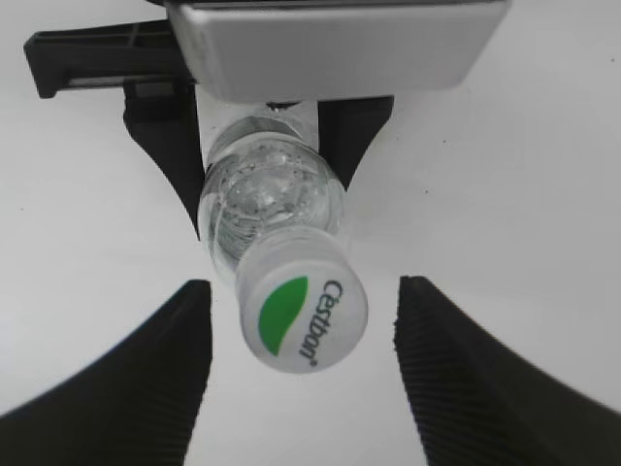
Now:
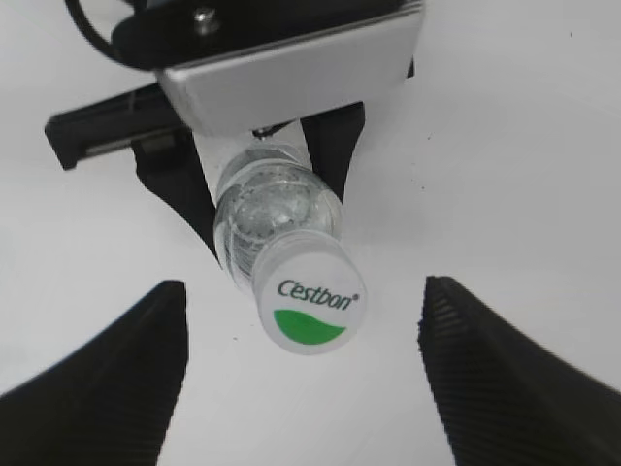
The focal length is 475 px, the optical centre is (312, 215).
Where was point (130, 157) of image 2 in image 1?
[119, 98]
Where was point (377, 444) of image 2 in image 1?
[322, 442]
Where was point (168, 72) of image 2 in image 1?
[185, 10]
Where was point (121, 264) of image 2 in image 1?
[89, 210]
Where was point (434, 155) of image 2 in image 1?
[443, 162]
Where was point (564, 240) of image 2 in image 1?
[553, 274]
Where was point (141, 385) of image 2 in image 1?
on the gripper
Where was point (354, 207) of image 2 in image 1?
[350, 199]
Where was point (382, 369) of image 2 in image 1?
[343, 369]
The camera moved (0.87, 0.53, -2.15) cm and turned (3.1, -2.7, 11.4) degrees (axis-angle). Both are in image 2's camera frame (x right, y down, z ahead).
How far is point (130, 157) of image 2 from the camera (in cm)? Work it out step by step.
In image 1: (119, 98)
Lens distortion: small
With the camera's turn undone = (119, 98) rotated by (-3.1, 2.7, -11.4) degrees = (130, 164)
Disparity in y = 164 - 157 = 7 px, too small to triangulate
Depth by eye ≈ 28.8 cm
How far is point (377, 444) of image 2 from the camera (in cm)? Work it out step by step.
In image 1: (322, 442)
Lens distortion: small
With the camera's turn undone = (322, 442) rotated by (-3.1, 2.7, -11.4) degrees = (394, 466)
Disparity in y = 466 - 444 = 22 px
Pixels from centre = 466 - 215 = 251 px
Depth = (focal length * move down - pixels from centre * move ahead) / disparity = (475 * 0.53 - 251 * (-2.15)) / 22 = (251.75 - (-539.65)) / 22 = 791.4 / 22 = 36.0 cm
